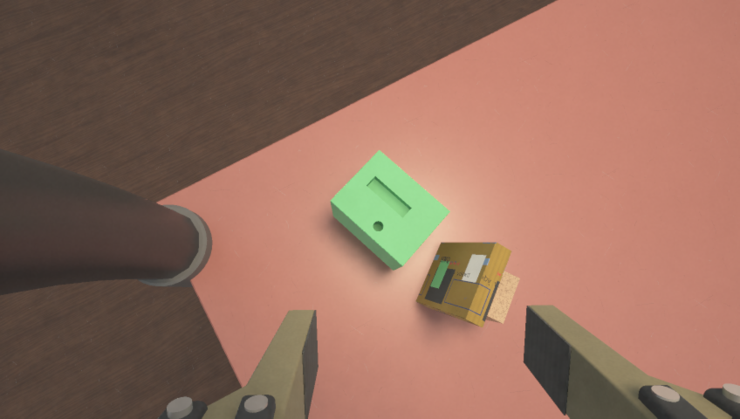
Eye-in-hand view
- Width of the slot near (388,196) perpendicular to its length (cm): 1.4 cm
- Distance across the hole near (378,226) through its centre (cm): 1.0 cm
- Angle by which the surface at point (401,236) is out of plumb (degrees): 90°
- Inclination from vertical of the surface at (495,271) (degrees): 74°
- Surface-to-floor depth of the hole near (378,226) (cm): 1.6 cm
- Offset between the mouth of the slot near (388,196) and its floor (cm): 0.9 cm
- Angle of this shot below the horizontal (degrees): 77°
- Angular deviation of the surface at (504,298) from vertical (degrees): 90°
